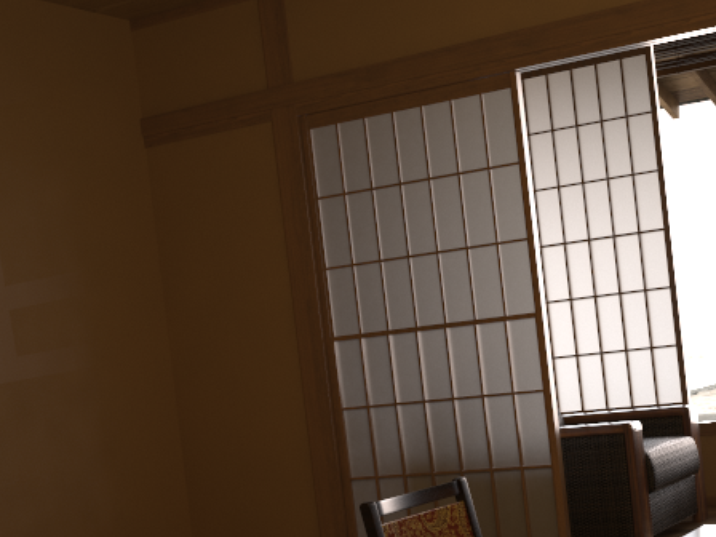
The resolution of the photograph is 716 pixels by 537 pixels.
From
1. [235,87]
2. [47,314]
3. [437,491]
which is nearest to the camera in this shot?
[437,491]

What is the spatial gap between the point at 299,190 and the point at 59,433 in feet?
4.58

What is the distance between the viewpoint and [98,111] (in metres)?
6.16

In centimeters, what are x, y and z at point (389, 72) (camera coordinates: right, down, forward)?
(13, -78, 575)

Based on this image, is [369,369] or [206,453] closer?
[206,453]

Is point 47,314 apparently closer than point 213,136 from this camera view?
Yes

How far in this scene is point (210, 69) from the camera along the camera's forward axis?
622 cm

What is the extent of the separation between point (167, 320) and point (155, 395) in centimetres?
35

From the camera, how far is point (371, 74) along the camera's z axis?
228 inches

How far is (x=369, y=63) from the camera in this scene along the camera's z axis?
19.1 feet

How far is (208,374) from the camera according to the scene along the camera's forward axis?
6.24 metres

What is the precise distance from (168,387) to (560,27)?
91.9 inches

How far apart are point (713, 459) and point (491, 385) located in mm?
2494

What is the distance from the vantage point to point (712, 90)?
8.29 meters

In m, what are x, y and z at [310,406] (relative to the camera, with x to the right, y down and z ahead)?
(-0.20, 0.58, 5.96)

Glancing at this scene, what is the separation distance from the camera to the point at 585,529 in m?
5.71

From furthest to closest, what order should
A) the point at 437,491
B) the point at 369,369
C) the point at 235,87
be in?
1. the point at 369,369
2. the point at 235,87
3. the point at 437,491

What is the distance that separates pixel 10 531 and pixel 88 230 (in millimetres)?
1322

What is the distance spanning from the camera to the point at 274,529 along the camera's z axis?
239 inches

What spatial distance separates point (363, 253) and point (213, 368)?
3.67m

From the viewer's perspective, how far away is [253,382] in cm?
612

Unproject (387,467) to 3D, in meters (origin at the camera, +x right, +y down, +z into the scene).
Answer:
(0.20, 1.36, 9.61)

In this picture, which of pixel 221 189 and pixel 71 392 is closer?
pixel 71 392
